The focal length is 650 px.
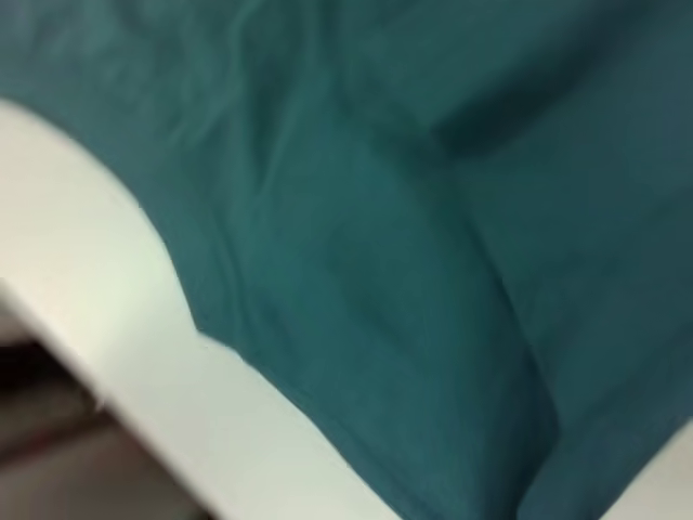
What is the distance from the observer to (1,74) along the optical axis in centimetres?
27.6

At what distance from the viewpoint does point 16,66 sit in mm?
274
